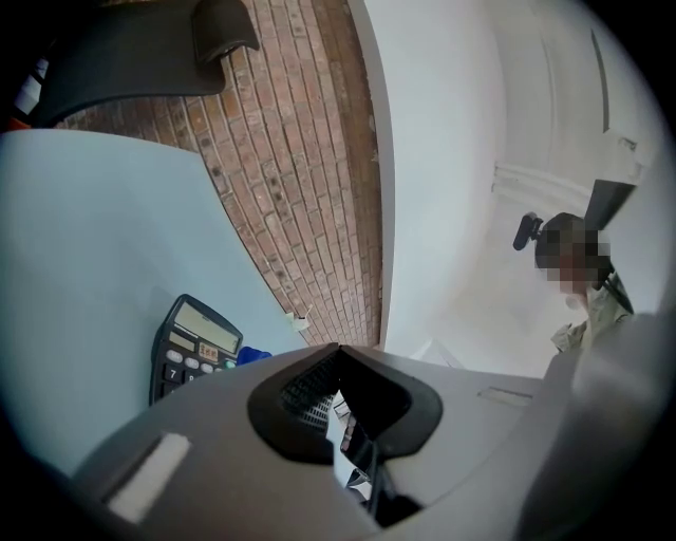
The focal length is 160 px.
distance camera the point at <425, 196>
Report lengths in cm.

Roughly 71.1cm

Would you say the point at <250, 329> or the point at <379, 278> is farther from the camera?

The point at <379, 278>

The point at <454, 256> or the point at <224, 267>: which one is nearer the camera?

The point at <224, 267>

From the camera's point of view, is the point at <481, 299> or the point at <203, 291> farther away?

The point at <481, 299>

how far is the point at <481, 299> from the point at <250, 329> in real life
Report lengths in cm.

Roughly 221.1cm

